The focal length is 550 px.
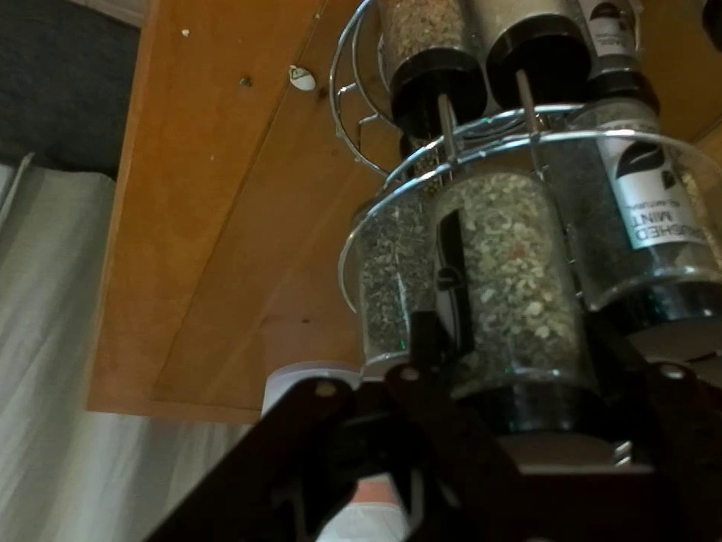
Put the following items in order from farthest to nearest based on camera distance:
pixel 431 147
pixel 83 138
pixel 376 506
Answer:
pixel 83 138 → pixel 376 506 → pixel 431 147

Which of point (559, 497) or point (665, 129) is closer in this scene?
point (559, 497)

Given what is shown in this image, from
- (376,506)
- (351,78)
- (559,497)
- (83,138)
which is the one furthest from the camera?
(83,138)

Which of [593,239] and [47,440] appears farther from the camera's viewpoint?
[47,440]

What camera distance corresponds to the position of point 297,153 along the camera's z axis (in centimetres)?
40.7

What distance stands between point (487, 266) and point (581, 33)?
0.432 feet

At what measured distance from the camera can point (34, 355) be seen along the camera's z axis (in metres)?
1.16

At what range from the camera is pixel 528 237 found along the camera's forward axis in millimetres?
151

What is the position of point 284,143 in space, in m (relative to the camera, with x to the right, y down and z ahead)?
(-0.053, -0.090, 0.398)

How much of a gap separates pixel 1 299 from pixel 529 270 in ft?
4.33

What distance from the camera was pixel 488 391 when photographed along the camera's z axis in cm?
13.3

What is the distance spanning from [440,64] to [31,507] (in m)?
1.14

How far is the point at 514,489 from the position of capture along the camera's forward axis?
7.9 centimetres

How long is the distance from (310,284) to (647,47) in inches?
14.01

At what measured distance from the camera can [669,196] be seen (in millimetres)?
168

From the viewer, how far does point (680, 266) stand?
155 mm

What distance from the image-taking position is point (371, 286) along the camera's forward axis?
212 millimetres

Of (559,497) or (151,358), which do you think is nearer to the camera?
(559,497)

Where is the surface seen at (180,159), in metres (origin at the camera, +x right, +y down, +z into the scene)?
(-0.128, -0.080, 0.409)

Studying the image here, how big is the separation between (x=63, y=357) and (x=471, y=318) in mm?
1213

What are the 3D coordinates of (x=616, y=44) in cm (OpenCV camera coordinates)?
(12.1, -10.7, 25.2)

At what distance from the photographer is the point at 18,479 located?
105.7 cm

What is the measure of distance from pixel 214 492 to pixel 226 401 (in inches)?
30.57
